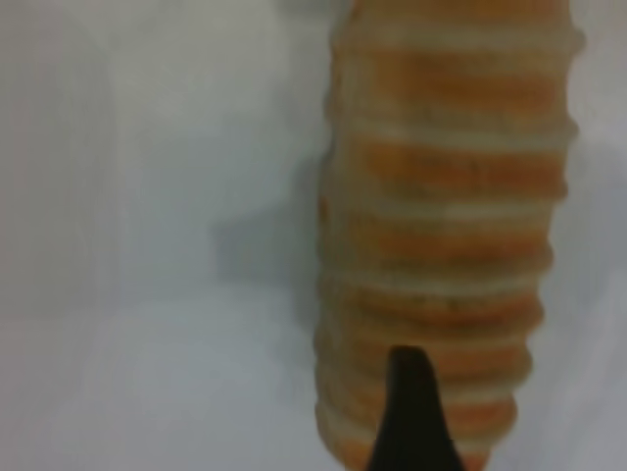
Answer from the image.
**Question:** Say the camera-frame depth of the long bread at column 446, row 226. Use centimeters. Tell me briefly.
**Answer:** It's about 14.7 cm away.

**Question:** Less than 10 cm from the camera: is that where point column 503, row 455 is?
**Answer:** nope

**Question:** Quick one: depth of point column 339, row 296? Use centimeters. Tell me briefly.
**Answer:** Point column 339, row 296 sits about 16.0 cm away.

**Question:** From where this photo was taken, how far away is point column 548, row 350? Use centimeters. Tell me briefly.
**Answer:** 21.3 cm or so.

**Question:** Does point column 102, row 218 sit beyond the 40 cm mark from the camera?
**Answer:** nope

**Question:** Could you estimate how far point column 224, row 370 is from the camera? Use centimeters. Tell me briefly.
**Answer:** It's roughly 20.3 cm from the lens.

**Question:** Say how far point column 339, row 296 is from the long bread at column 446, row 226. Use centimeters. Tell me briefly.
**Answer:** The distance is about 3.4 cm.

